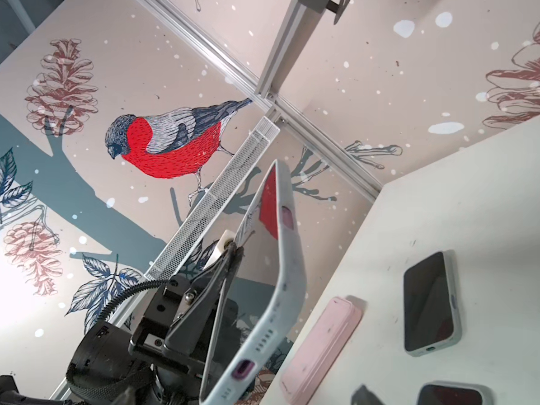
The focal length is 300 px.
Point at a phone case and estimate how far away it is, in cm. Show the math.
Location: (334, 328)
Endpoints: (287, 400), (350, 302)
Size in the image = √((350 - 287)² + (400 - 302)²) = 117 px
Real size ≈ 20.0 cm
Distance = focal length · real size / size in the image = 300 · 20.0 / 117 = 51.3 cm
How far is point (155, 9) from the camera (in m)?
0.808
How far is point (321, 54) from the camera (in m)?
0.660
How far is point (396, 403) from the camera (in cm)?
38.0
